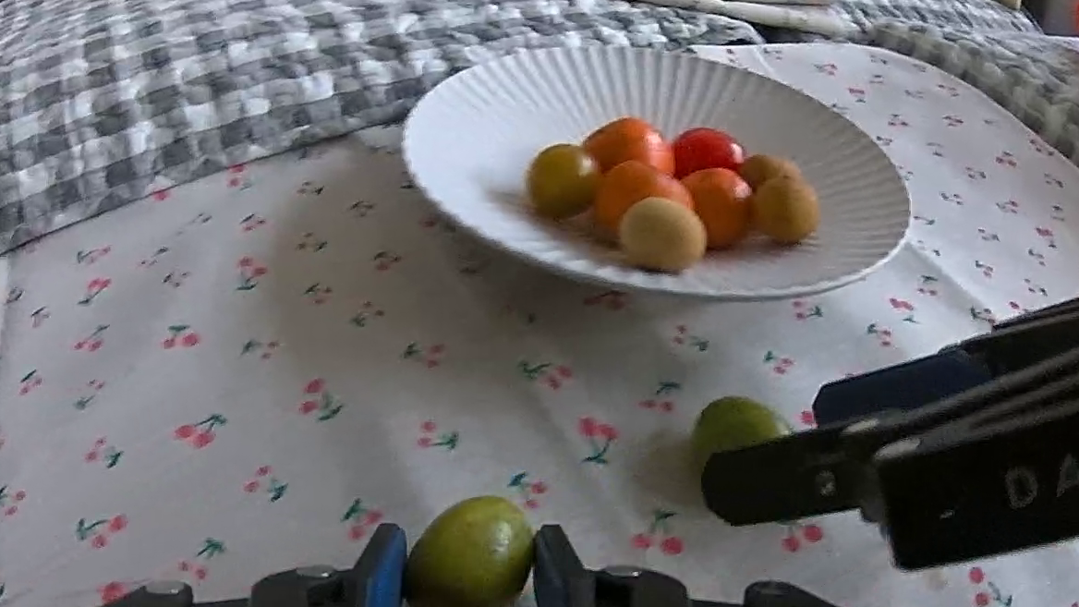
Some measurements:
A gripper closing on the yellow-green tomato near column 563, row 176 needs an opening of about 2.6 cm.
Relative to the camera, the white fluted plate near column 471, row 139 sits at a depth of 28.6 cm.
